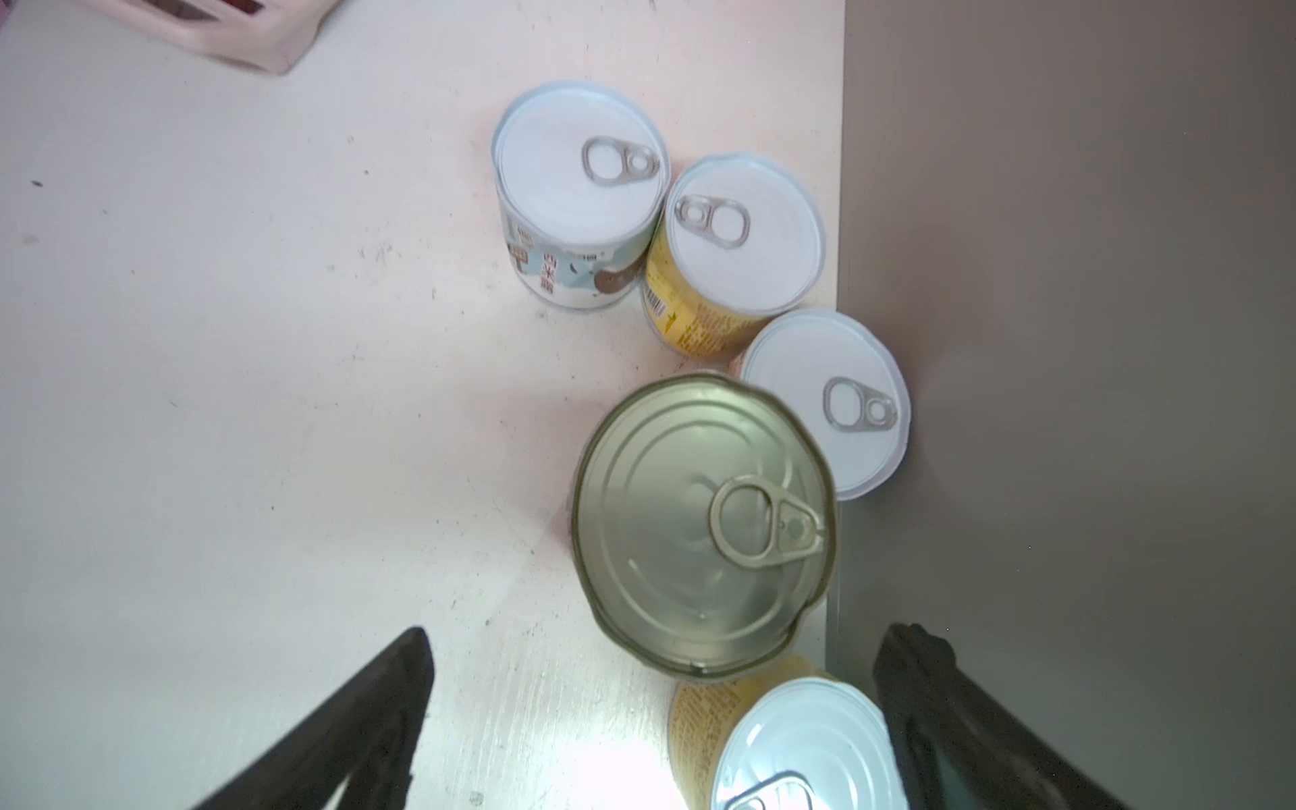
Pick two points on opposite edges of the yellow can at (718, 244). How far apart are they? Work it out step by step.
Physical span ≈ 6.9 cm
Opposite edges: (673, 188), (776, 315)
Span in pixels = sqrt((776 - 673)^2 + (315 - 188)^2) = 164 px
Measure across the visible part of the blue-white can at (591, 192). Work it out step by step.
Physical span ≈ 7.2 cm
Opposite edges: (501, 206), (669, 181)
Span in pixels = sqrt((669 - 501)^2 + (206 - 181)^2) = 170 px
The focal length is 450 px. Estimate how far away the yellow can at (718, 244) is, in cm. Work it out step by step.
Distance from the camera = focal length * physical span / span in pixels = 450 * 6.9 / 164 = 18.9 cm
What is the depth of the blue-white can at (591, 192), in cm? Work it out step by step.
Distance from the camera = focal length * physical span / span in pixels = 450 * 7.2 / 170 = 19.1 cm
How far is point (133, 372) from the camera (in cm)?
19.6
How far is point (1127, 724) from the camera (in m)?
0.11
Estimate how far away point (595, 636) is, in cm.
20.6
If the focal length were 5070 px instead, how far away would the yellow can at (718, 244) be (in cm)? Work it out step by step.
Distance from the camera = focal length * physical span / span in pixels = 5070 * 6.9 / 164 = 213.3 cm
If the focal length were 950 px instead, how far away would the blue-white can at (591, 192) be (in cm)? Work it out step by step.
Distance from the camera = focal length * physical span / span in pixels = 950 * 7.2 / 170 = 40.2 cm
